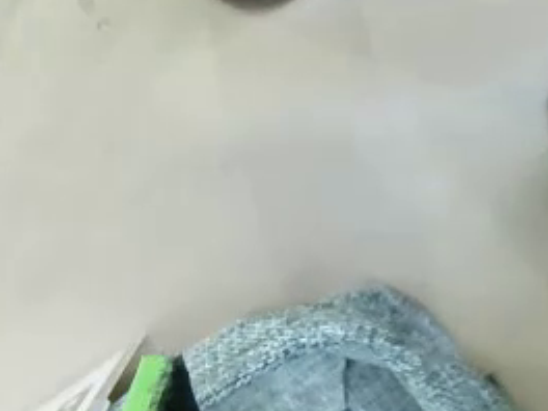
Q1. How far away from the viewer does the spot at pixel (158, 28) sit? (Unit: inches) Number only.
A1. 11.0

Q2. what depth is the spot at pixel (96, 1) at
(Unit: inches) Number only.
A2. 11.3

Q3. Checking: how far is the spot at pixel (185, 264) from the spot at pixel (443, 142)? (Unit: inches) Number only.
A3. 4.0

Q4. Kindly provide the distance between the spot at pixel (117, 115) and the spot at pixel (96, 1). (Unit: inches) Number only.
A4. 1.9

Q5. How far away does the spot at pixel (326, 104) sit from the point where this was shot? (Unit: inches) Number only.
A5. 10.3

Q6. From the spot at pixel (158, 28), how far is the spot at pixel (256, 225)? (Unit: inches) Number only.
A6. 3.3

